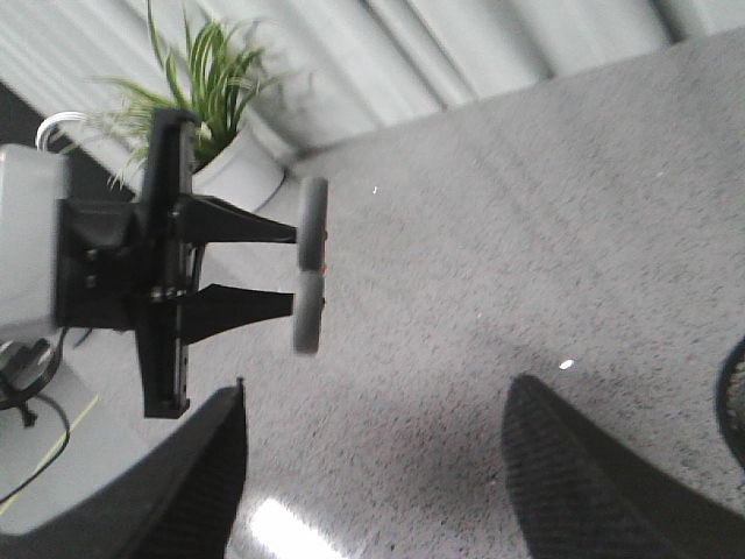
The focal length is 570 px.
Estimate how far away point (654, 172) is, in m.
0.48
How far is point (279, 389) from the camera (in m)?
0.63
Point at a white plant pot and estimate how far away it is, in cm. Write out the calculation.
Pixel: (245, 175)
Opposite edges: (217, 156), (264, 203)
Apparent span = sqrt((264 - 217)^2 + (203 - 156)^2) = 66 px
Actual span: about 13.4 cm
Depth = focal length * actual span / apparent span = 570 * 13.4 / 66 = 115.7 cm
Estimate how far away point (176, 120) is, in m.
0.29
